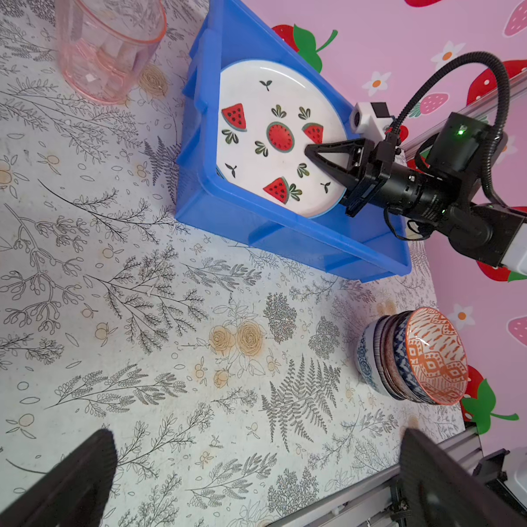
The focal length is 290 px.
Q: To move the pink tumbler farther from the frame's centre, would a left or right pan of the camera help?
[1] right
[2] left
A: [1] right
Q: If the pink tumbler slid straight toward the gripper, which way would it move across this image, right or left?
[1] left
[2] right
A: [2] right
